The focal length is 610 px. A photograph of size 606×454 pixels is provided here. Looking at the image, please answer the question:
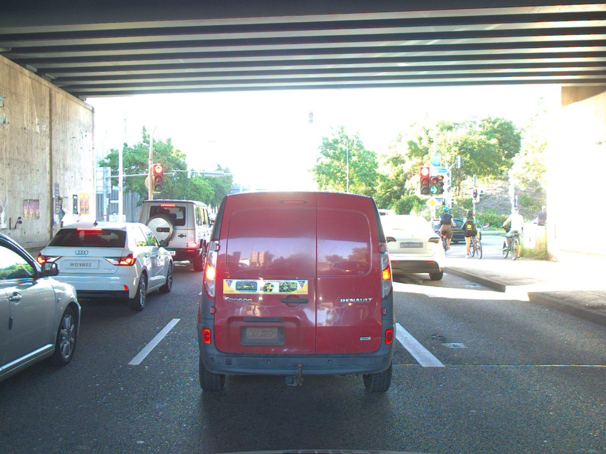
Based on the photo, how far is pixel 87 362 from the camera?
6.54 m

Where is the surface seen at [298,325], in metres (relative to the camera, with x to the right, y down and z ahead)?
(-0.04, 0.78, 5.05)

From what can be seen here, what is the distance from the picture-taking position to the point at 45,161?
1584 centimetres

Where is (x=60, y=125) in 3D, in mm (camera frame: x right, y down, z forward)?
(-6736, -2673, 16893)

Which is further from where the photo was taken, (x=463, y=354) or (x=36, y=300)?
(x=463, y=354)

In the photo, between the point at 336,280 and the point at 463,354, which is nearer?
the point at 336,280

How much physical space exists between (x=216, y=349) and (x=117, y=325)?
4242 mm

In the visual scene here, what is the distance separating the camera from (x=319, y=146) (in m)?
76.3

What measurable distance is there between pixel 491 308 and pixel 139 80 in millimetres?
11542

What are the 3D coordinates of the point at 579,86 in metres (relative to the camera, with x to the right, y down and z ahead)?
(8.57, -4.17, 18.98)

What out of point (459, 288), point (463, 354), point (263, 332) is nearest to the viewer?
point (263, 332)

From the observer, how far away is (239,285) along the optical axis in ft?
16.7

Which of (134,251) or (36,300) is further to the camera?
(134,251)

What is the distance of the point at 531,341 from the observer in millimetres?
7973

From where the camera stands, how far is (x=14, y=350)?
16.5 ft

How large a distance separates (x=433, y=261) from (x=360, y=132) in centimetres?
5803

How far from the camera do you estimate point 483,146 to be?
6935 centimetres

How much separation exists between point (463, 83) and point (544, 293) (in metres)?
8.36

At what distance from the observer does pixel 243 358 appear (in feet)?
16.4

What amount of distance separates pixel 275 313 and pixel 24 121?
11967 mm

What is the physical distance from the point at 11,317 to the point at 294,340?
230cm

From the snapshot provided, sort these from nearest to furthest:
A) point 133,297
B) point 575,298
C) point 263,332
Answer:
1. point 263,332
2. point 133,297
3. point 575,298

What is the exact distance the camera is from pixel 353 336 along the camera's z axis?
510 cm
